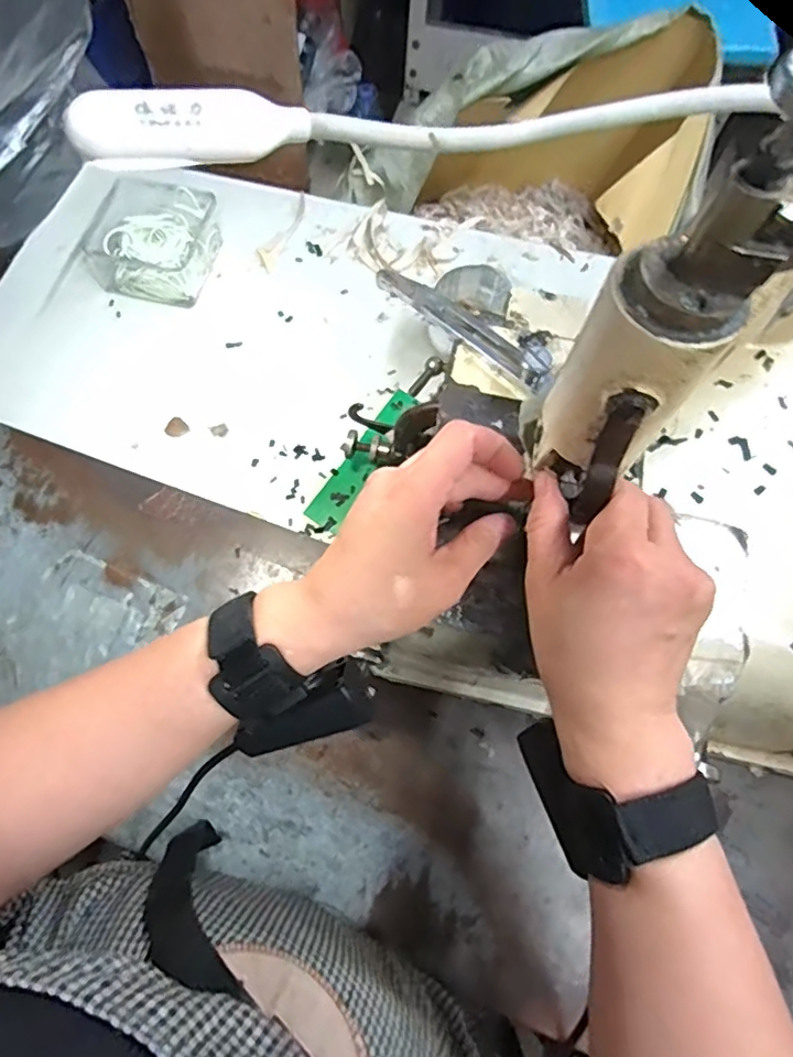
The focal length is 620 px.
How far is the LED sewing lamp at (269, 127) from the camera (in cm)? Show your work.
Edges: (65, 118), (778, 109)
Real size ≈ 27.5 cm
Apparent size = √((778 - 65)² + (118 - 109)²) = 713 px
Depth = focal length × real size / apparent size = 620 × 27.5 / 713 = 23.9 cm
